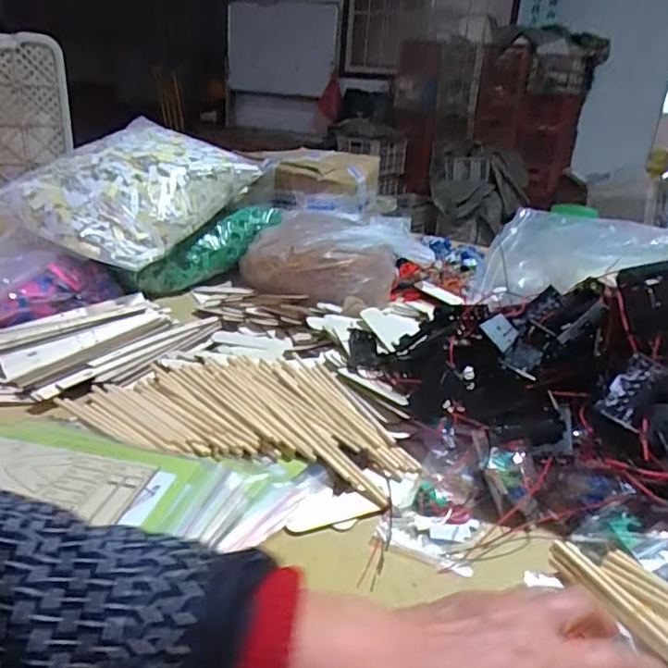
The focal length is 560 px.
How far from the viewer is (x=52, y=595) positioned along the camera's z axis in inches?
10.13

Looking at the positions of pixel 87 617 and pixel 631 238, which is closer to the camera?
pixel 87 617

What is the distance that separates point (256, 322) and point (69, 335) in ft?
0.755

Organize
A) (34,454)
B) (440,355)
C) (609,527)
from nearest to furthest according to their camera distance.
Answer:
(609,527), (34,454), (440,355)

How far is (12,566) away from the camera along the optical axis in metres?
0.257

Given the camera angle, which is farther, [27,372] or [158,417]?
[27,372]

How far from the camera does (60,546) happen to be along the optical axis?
274 mm

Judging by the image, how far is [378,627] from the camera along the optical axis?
282mm

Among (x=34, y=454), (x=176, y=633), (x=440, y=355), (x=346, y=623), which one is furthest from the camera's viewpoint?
(x=440, y=355)

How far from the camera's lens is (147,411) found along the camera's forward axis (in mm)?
557

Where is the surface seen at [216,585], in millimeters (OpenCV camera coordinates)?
(-57, 123, 275)

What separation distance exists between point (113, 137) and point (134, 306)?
0.309 m

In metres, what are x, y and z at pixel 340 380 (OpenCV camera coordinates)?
(0.007, 0.051, 0.611)

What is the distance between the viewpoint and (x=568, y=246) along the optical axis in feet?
2.689

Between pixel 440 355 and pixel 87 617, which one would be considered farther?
pixel 440 355

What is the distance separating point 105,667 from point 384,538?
24.7cm

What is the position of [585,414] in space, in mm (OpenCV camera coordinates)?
(218, 70, 485)

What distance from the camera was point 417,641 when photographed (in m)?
0.277

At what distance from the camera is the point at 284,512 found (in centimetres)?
46.1

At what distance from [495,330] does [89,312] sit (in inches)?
19.89

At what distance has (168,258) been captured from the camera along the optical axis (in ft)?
2.799

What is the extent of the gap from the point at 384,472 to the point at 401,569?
10.8 cm

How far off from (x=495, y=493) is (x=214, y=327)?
0.423 meters
